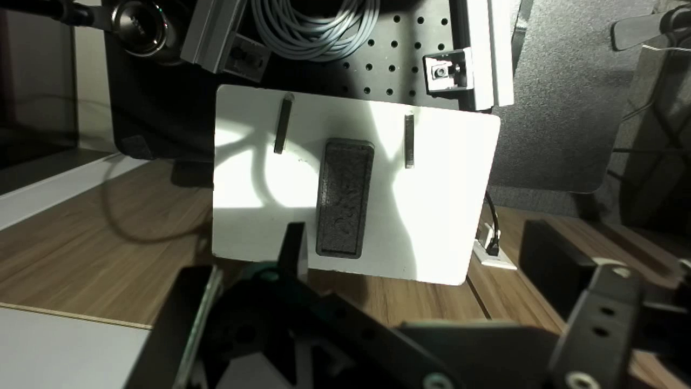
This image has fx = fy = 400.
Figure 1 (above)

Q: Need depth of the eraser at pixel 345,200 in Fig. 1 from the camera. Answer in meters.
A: 0.431 m
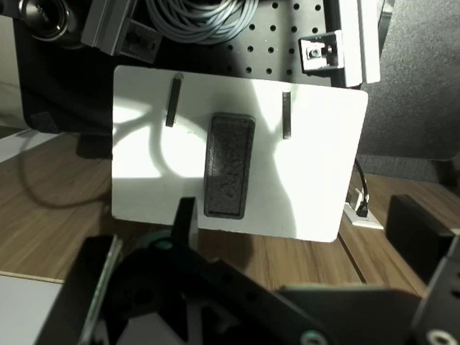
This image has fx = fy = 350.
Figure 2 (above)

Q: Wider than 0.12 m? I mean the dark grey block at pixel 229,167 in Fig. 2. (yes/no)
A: No
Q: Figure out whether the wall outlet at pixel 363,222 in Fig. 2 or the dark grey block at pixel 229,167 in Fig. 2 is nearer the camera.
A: The dark grey block
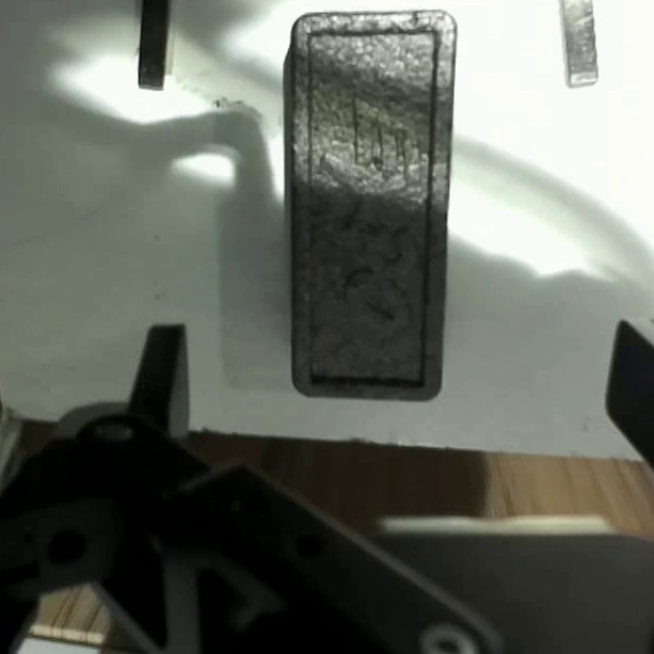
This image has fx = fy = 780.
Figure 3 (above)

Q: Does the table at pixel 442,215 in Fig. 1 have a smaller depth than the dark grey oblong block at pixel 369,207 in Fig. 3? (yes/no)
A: No
